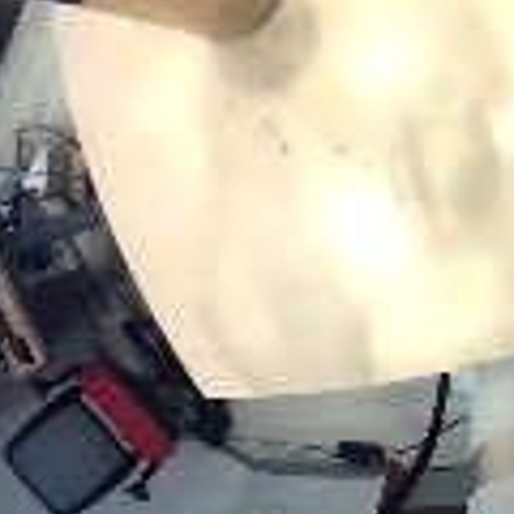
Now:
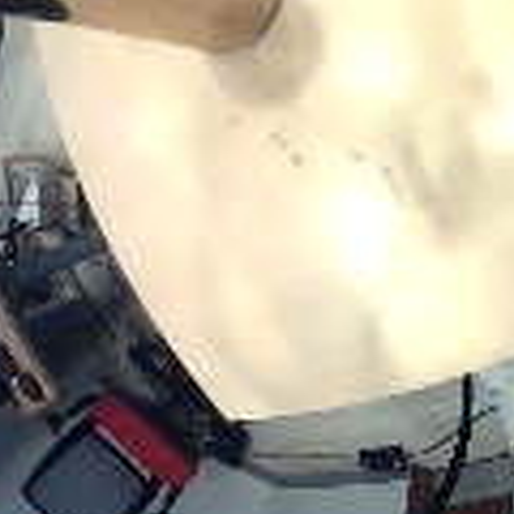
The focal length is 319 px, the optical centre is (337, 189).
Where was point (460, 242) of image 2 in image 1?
[450, 241]
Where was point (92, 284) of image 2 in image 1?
[92, 255]
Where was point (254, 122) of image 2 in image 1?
[250, 109]
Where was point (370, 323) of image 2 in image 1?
[358, 315]
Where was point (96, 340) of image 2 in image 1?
[90, 310]
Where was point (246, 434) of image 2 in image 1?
[227, 416]
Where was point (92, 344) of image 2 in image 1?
[86, 314]
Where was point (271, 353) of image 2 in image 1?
[253, 335]
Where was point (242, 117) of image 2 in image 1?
[238, 104]
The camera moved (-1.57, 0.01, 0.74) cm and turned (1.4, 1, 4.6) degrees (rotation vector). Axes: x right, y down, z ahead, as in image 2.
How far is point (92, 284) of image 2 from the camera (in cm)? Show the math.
Match in image 1: (92, 255)
Lens distortion: too large to triangulate
Estimated depth ≈ 152.8 cm
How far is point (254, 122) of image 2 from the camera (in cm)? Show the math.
Match in image 1: (250, 109)
Lens distortion: small
With the camera's turn undone = (250, 109) rotated by (-1.4, -1, -4.6) degrees = (239, 124)
Shift in x = 239 − 254 = -15 px
Pixels from centre = 239 − 337 = -98 px
Depth = (focal length × move right − pixels from centre × move ahead) / shift = (319 × (-1.57) − (-98) × 0.74) / (-15) = (-500.83 − (-72.52)) / (-15) = -428.31 / (-15) = 28.6 cm
